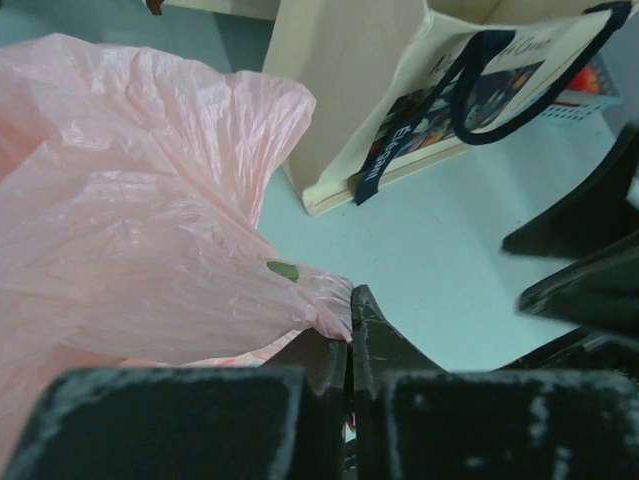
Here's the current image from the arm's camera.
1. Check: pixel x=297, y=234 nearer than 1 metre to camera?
yes
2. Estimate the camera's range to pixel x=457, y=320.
0.481 metres
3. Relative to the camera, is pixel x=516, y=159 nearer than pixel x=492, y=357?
no
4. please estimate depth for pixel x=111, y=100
0.170 metres
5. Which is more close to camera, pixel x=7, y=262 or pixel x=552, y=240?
pixel x=7, y=262
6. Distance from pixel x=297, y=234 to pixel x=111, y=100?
0.295 metres
